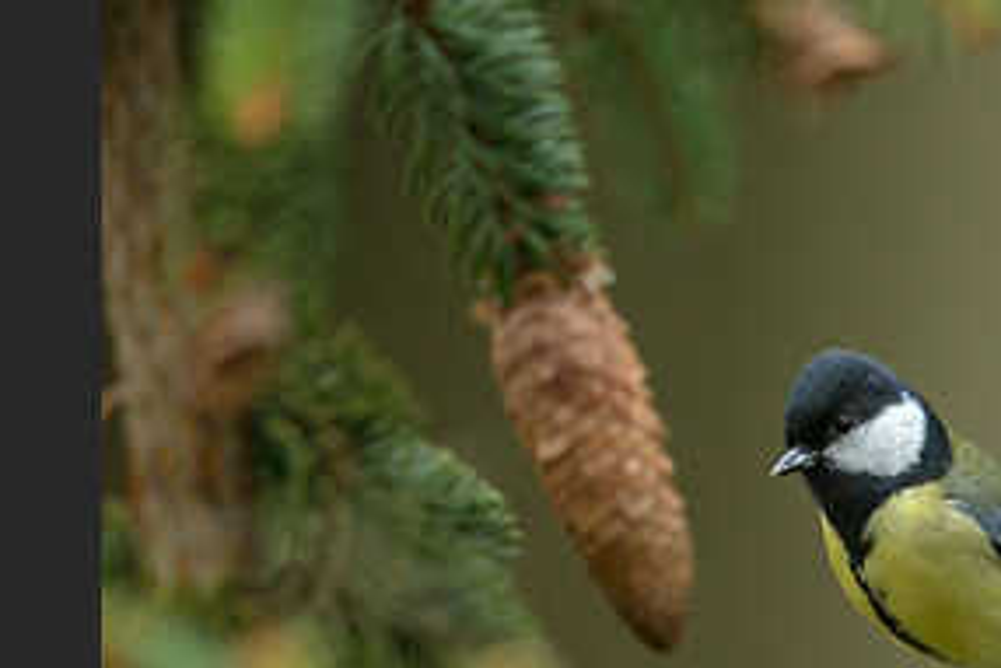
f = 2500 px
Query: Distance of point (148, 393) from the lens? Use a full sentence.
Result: The distance from the camera to point (148, 393) is 619 millimeters.
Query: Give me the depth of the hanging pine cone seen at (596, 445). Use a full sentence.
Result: Seen from the camera, the hanging pine cone seen at (596, 445) lies at a depth of 635 millimeters.
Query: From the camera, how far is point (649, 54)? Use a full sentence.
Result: In camera coordinates, point (649, 54) has a depth of 761 millimeters.
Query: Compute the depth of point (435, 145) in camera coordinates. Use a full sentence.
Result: The distance between the lens and point (435, 145) is 629 millimeters.
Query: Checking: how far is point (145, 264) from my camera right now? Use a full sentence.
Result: The estimated depth of point (145, 264) from the camera is 623 millimeters.
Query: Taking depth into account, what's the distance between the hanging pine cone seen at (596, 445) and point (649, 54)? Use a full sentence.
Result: The direct distance between the hanging pine cone seen at (596, 445) and point (649, 54) works out to 176 millimeters.
